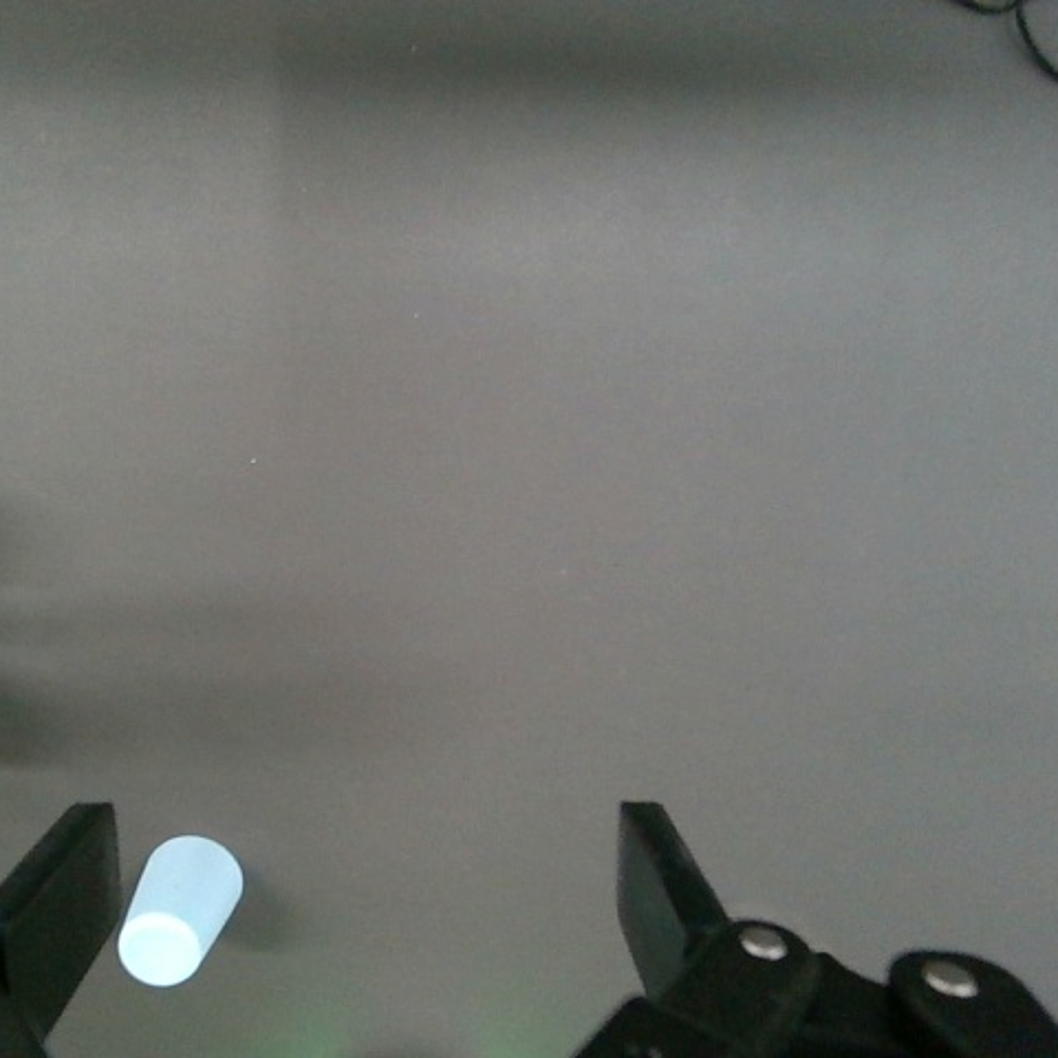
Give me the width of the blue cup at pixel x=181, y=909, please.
About 2.7 in across.
